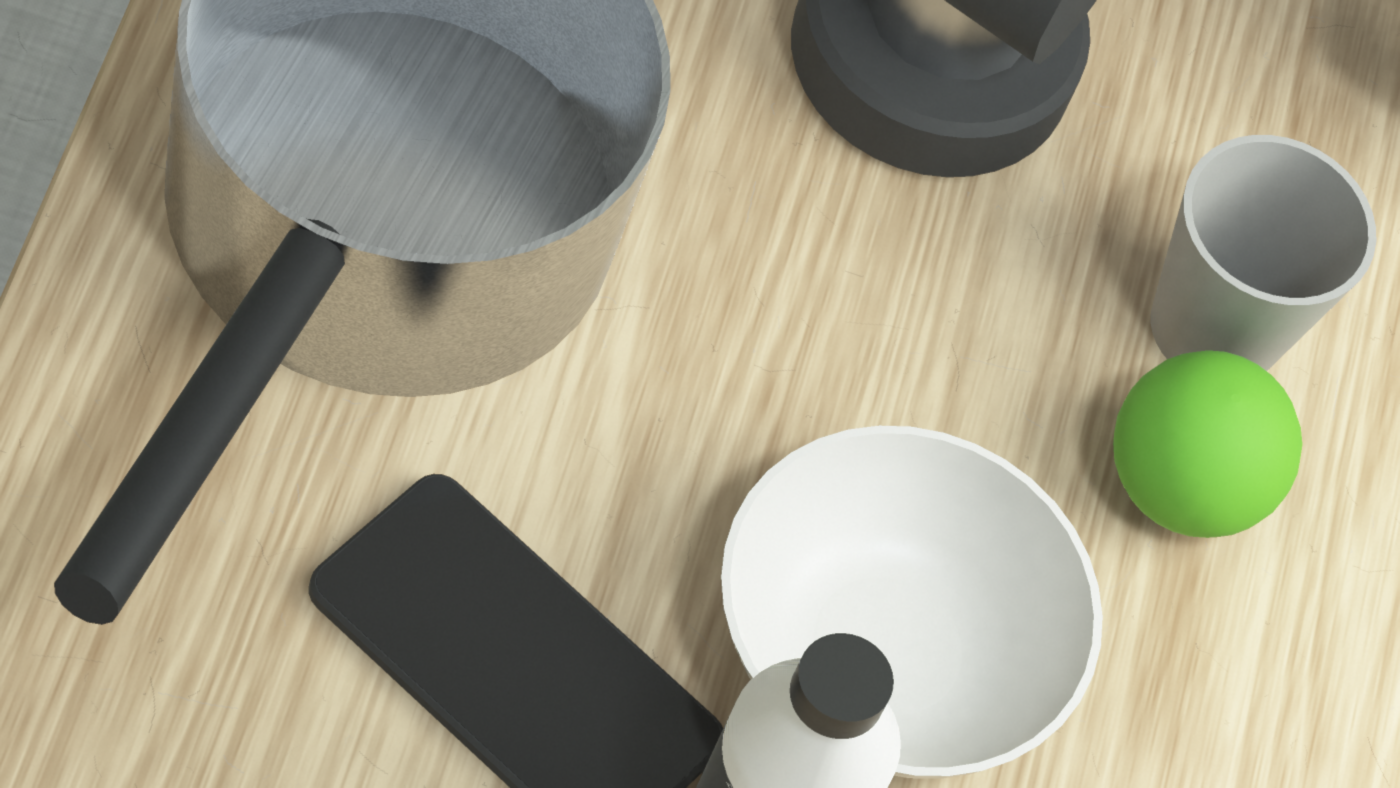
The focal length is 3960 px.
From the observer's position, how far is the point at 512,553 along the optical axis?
136.3cm

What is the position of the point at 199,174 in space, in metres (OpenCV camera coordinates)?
(-0.170, -0.075, 1.344)

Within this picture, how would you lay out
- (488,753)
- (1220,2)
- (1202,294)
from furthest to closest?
1. (1220,2)
2. (1202,294)
3. (488,753)

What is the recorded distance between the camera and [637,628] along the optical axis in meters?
1.368

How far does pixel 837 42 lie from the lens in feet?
4.803

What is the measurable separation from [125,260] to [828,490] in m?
0.262

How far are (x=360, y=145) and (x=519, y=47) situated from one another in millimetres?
74

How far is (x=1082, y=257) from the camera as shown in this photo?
148.0cm

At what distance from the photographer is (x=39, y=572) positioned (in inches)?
52.56

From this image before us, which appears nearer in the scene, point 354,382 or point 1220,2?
point 354,382

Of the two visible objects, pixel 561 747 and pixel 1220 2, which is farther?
pixel 1220 2

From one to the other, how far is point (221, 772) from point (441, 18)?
31.6cm

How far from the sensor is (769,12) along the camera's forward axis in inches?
59.40

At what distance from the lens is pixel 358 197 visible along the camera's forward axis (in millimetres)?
1428

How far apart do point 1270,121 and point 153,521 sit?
517mm

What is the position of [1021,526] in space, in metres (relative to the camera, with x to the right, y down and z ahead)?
(0.112, 0.046, 1.384)

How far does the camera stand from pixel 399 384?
138.7cm
